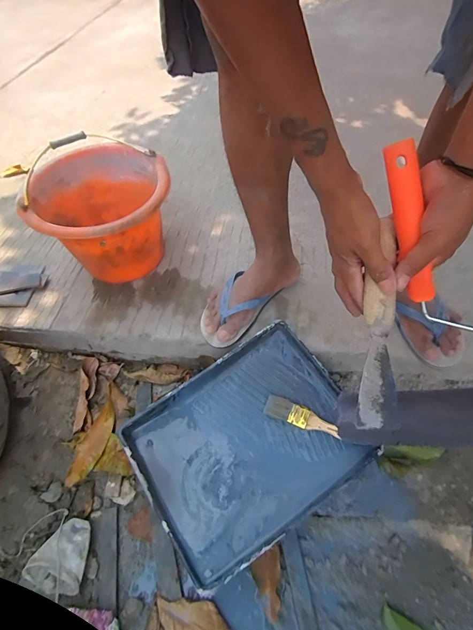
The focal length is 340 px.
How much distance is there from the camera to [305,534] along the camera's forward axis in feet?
1.848

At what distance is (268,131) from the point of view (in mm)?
452

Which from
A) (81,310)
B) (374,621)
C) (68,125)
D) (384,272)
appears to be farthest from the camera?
(68,125)

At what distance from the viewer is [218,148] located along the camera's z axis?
3.518ft

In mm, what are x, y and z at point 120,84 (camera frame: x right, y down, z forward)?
(-497, -986, 1433)

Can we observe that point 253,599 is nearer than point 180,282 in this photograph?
Yes

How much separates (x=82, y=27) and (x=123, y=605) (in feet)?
8.854

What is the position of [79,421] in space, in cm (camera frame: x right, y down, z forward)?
(-31.2, 21.2, 66.6)

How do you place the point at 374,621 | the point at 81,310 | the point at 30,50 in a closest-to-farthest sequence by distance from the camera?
the point at 374,621 → the point at 81,310 → the point at 30,50

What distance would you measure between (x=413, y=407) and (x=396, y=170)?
0.836 ft

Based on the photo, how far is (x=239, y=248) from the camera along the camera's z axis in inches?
31.19

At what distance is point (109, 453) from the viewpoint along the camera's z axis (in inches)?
24.94

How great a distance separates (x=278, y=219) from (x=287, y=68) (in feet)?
0.971

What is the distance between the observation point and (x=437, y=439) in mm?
372

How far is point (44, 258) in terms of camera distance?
80.2 cm

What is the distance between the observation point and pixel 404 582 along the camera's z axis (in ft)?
1.694

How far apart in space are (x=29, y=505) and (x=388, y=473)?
24.72 inches

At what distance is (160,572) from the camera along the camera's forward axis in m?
0.532

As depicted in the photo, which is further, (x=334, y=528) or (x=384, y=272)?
(x=334, y=528)

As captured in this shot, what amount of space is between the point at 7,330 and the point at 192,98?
108.4 cm

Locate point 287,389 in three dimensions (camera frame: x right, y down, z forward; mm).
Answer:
(93, 135, 612)

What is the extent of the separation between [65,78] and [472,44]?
5.701 ft

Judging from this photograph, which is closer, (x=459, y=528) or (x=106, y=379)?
(x=459, y=528)
